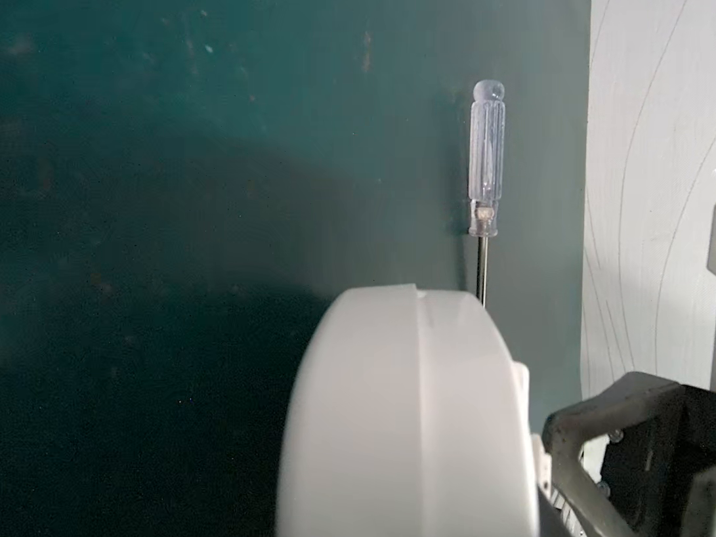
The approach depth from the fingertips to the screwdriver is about 167 millimeters.
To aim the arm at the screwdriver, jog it 39 millimeters to the right and 53 millimeters up.
